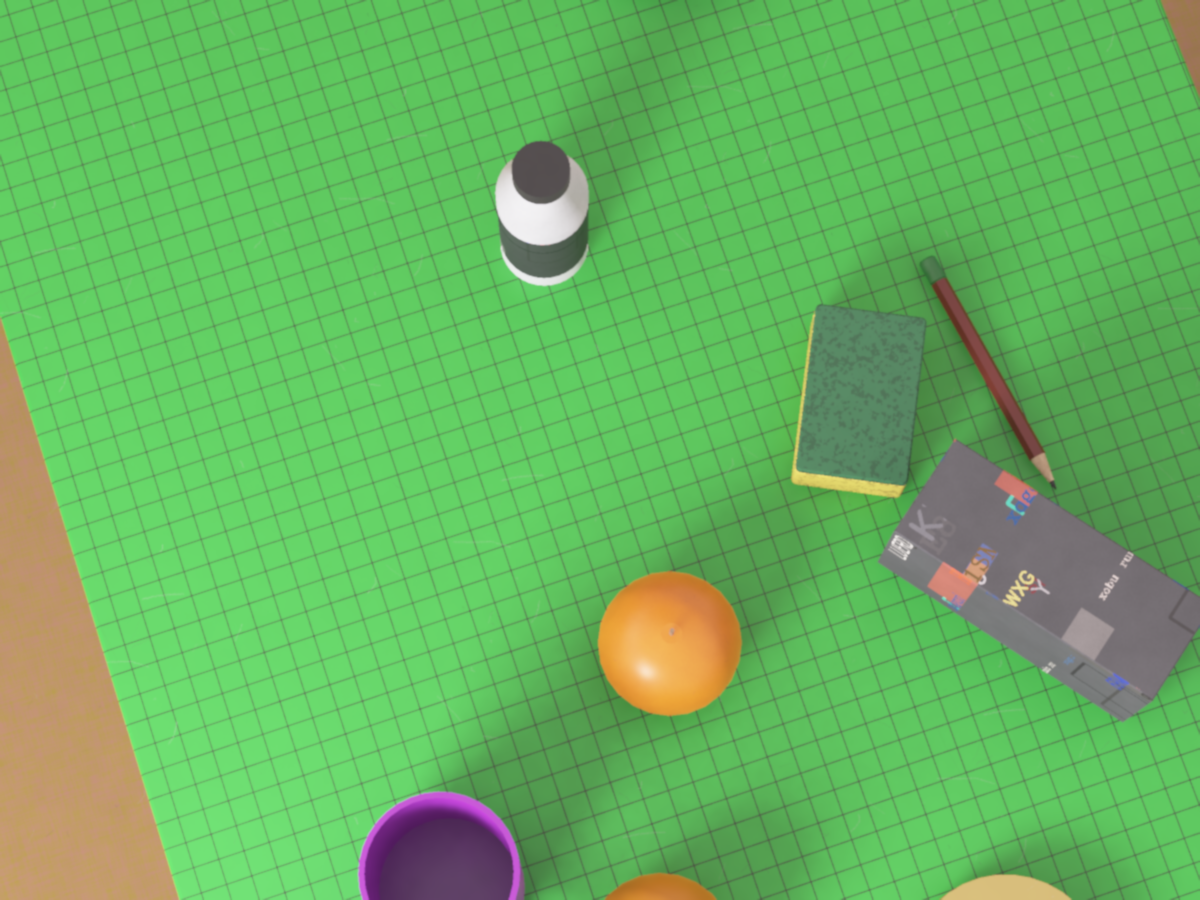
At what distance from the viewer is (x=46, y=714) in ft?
7.606

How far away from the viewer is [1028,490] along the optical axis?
156.2cm

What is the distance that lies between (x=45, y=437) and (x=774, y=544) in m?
0.399

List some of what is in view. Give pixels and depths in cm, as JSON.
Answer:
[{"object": "box", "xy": [1043, 583], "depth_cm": 155.1}, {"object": "pencil", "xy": [986, 366], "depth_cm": 165.9}]

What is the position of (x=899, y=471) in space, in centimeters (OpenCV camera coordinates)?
(15.9, 1.1, 161.8)

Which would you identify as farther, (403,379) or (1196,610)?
(403,379)

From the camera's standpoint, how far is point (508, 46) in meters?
1.706

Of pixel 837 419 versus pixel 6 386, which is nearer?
pixel 837 419

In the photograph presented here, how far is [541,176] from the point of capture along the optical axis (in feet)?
5.081

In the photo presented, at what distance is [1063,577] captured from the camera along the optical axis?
1.552 meters

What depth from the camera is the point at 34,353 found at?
166.8 centimetres

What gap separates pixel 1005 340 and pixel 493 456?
28.7cm

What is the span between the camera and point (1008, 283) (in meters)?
1.679

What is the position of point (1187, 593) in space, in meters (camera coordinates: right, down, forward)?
(0.298, 0.073, 1.551)

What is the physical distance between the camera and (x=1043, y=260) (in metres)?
1.681

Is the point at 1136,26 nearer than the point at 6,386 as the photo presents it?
Yes

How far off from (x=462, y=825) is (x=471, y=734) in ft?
0.161

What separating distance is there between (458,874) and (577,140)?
0.410 meters
